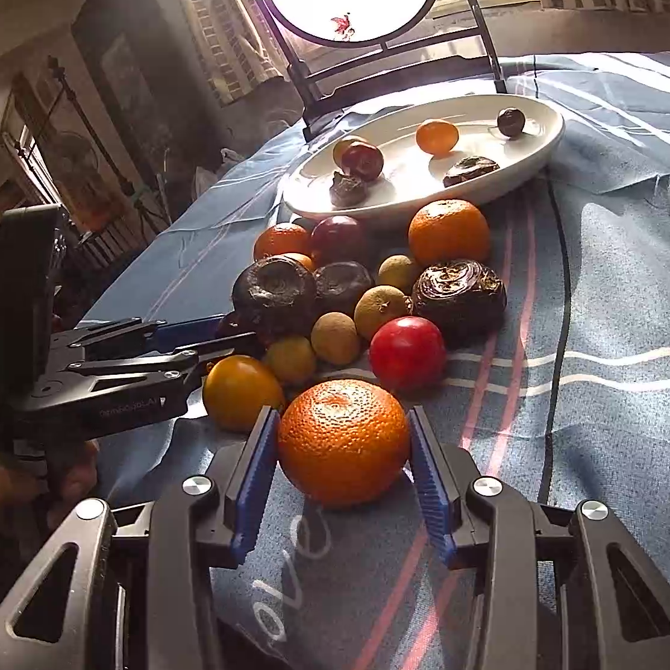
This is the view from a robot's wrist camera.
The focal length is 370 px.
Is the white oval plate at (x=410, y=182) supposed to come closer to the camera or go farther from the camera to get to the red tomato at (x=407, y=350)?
closer
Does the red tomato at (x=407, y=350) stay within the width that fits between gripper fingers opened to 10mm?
no
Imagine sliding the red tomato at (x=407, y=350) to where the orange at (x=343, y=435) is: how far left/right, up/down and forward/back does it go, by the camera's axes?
24mm left, 22mm down and 37mm back
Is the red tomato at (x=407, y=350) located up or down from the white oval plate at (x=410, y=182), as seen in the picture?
down
